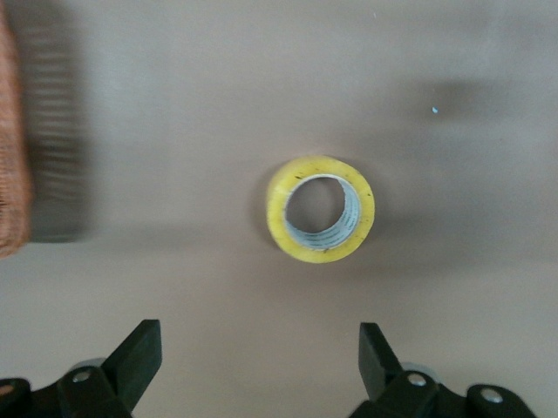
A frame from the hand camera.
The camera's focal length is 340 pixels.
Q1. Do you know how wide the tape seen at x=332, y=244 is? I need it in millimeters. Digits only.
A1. 111

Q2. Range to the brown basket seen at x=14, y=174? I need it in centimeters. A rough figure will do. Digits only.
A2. 29

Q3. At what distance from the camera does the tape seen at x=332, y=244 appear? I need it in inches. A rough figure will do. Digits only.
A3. 14

